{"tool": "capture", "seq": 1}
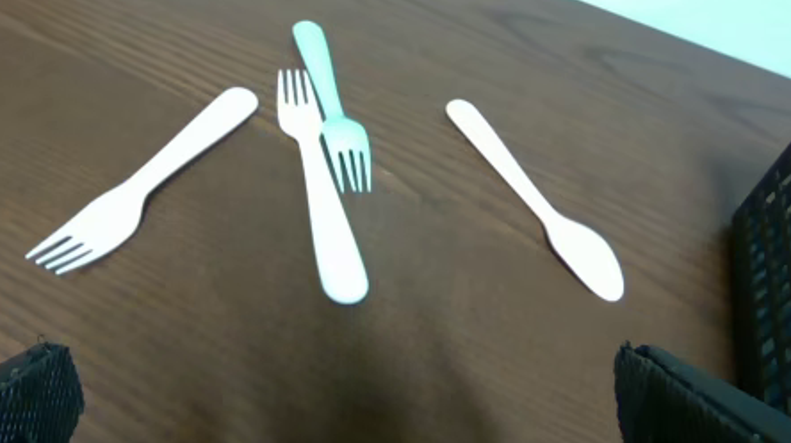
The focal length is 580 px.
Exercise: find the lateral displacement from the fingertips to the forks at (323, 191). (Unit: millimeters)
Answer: That's 9mm left.
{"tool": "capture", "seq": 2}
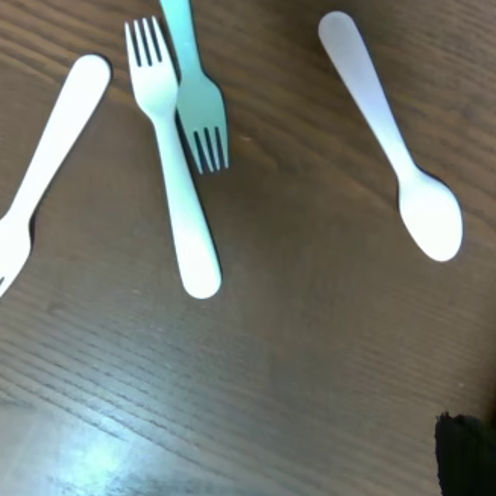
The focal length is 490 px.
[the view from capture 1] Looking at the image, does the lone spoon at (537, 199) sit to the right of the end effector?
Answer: Yes
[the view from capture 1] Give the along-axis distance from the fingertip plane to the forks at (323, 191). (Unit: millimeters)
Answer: That'd be 202mm.
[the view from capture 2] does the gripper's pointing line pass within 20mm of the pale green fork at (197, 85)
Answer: No
